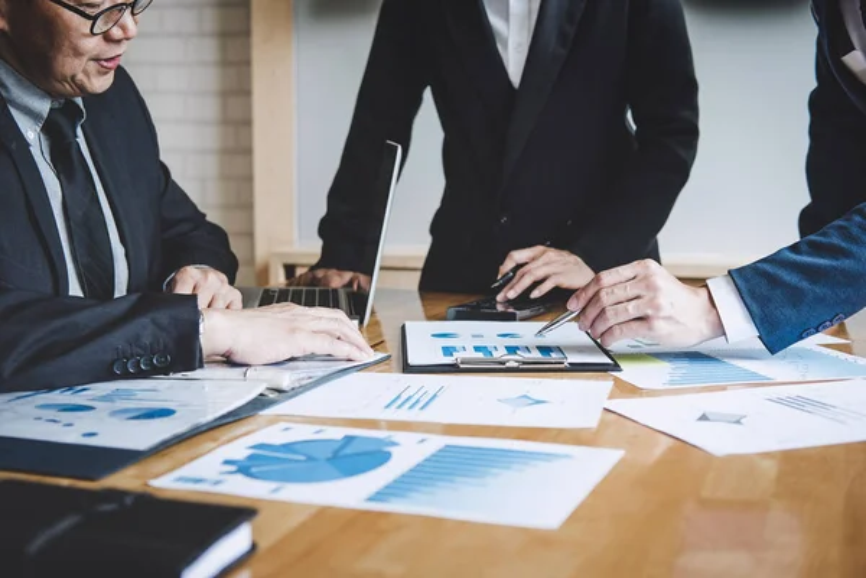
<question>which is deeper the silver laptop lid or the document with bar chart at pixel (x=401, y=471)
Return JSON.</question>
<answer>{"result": "silver laptop lid"}</answer>
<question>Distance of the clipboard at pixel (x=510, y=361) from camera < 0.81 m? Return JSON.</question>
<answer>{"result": false}</answer>
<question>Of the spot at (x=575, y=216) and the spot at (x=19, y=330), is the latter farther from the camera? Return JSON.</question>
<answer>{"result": false}</answer>
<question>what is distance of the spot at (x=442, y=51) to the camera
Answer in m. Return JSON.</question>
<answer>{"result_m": 1.88}</answer>
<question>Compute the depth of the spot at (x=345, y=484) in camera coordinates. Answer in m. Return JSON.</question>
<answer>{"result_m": 1.05}</answer>
